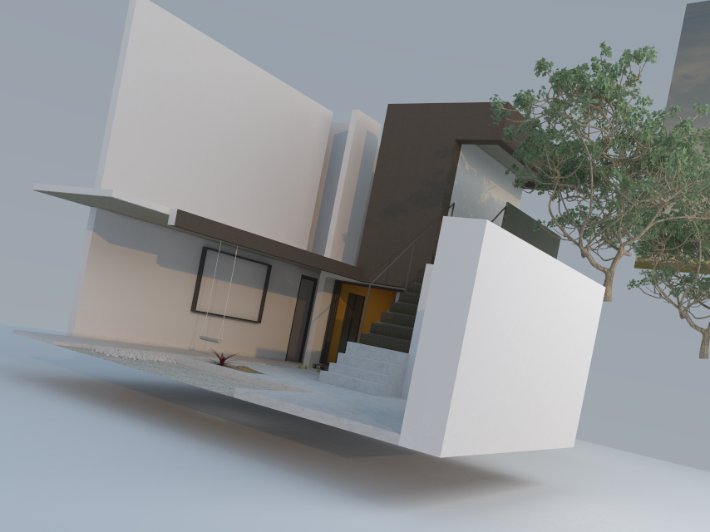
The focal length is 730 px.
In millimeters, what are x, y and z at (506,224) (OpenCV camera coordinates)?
(2966, -797, 14475)

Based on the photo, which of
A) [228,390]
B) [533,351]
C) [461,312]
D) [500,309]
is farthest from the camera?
[228,390]

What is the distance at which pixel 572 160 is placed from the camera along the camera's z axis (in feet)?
45.6

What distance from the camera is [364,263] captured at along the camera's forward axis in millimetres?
15444

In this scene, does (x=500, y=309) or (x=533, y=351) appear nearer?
(x=500, y=309)

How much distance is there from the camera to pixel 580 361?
1013 centimetres

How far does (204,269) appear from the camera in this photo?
14474mm

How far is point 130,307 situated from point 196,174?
2.82 m

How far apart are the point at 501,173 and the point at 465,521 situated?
35.2 feet

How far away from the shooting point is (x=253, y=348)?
624 inches

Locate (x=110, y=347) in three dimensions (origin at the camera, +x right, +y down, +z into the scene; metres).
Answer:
(-3.87, 1.28, 11.60)

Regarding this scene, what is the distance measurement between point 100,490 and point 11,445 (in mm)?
1530

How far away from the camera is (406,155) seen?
15.4 metres

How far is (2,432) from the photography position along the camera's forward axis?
732 cm

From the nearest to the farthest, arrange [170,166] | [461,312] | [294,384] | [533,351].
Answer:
1. [461,312]
2. [533,351]
3. [294,384]
4. [170,166]

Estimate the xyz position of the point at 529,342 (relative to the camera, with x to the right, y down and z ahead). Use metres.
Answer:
(2.03, 0.89, 8.48)

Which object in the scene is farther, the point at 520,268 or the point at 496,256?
the point at 520,268

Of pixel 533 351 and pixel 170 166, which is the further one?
pixel 170 166

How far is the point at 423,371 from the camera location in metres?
7.27

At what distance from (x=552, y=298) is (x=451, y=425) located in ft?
8.49

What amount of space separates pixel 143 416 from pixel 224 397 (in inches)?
145

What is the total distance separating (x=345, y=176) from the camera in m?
16.5

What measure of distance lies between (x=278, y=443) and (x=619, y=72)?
7.05 metres
